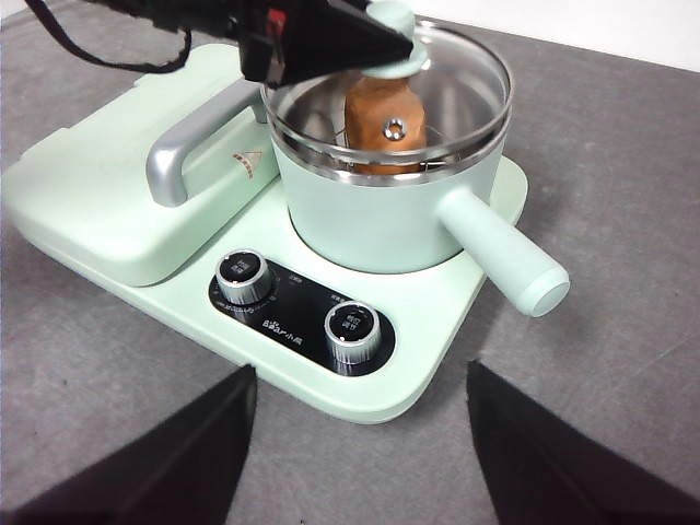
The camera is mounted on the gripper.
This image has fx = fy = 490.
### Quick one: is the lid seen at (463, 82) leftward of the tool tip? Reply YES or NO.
NO.

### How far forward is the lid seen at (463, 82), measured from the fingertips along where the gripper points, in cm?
Around 26.1 cm.

